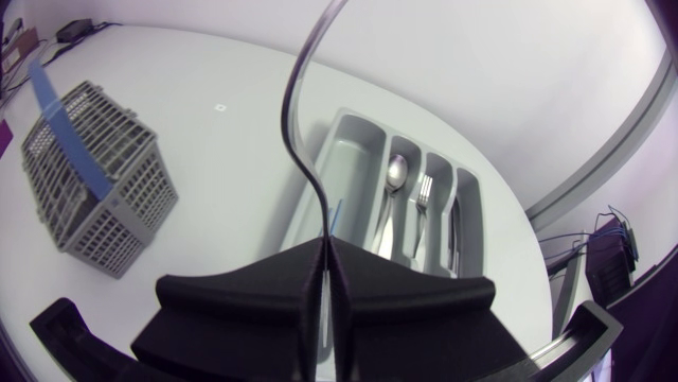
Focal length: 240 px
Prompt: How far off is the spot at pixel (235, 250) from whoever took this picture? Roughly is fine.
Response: Roughly 10 in

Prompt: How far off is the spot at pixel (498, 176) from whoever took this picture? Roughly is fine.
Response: Roughly 20 in

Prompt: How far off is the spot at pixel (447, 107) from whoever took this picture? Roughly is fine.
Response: Roughly 23 in

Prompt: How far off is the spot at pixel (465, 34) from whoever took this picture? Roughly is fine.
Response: Roughly 16 in

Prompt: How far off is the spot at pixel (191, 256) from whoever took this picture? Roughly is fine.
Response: Roughly 9 in

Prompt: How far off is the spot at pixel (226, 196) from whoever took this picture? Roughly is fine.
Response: Roughly 12 in

